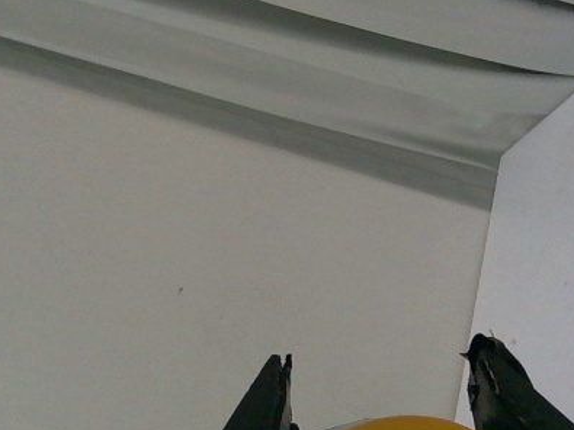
How far does the surface at (571, 342) lie from the point of view of this shot (centimetres)? Tell me briefly. Answer: I'd estimate 55.7 centimeters.
Let me know the depth of the surface at (275, 7). I need it in centimetres. Tell me briefly. Answer: That's 62.0 centimeters.
What's the distance to the surface at (486, 240) from the camera position (centimetres)? Tell me briefly. Answer: 85.7 centimeters or so.
